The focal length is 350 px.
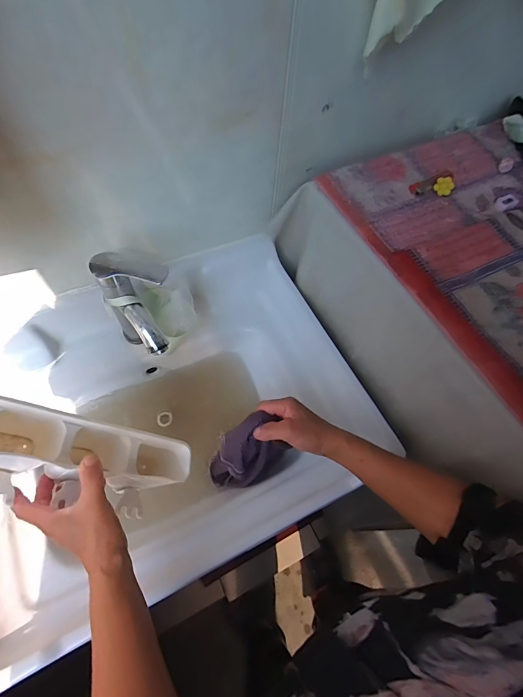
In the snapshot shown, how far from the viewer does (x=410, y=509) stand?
0.39 m

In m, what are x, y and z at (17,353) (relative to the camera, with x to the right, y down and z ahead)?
(-0.402, 0.009, 0.581)

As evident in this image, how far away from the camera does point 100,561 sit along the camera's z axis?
0.35 metres

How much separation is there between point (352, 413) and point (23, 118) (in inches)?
22.74

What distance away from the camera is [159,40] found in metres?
0.38

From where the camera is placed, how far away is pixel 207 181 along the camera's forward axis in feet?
1.78

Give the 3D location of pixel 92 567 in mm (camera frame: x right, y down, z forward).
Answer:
(-169, 219, 352)

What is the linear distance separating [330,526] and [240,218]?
955mm

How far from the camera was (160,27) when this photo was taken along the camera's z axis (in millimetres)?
373

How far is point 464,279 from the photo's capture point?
1.513ft

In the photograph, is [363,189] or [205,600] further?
[205,600]

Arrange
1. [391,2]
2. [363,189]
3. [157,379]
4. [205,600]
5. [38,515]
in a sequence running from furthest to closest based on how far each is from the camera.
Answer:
[205,600] > [157,379] > [363,189] > [391,2] > [38,515]

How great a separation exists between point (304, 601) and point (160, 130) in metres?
1.34

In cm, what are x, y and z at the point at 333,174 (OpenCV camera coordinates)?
(11.7, -28.3, 57.2)

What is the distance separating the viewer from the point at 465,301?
0.45 metres

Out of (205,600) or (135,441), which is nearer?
(135,441)

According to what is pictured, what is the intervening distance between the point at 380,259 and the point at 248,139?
0.26 metres

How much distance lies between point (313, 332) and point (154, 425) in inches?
12.88

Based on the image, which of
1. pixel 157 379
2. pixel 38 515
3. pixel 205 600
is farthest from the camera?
pixel 205 600

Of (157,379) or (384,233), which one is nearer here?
(384,233)

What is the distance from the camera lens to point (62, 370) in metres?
0.61

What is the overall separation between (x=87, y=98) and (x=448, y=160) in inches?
22.20

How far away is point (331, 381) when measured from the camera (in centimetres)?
59.8
